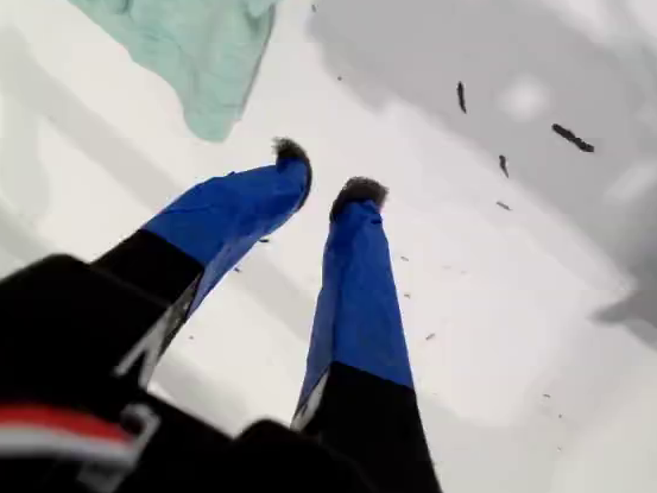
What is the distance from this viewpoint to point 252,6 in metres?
0.221

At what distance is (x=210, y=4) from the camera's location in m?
0.226

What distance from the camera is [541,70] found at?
18.7cm

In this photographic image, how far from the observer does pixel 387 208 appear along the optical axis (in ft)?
0.819

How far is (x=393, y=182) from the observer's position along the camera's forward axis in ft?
0.793
